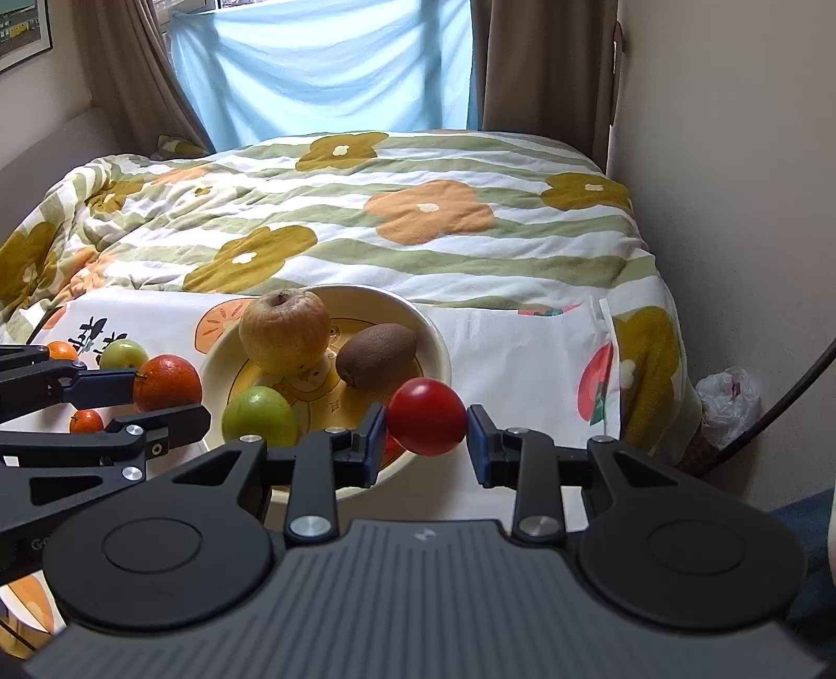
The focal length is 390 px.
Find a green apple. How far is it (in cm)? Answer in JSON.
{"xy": [260, 417], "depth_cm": 22.6}
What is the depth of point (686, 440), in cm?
55.0
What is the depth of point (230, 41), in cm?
115.5
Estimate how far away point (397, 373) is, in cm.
28.0
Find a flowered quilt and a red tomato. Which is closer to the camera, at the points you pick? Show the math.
Flowered quilt: at (418, 220), depth ≈ 80.1 cm
Red tomato: at (426, 417), depth ≈ 13.2 cm
Depths: 13.2 < 80.1
Closer: red tomato
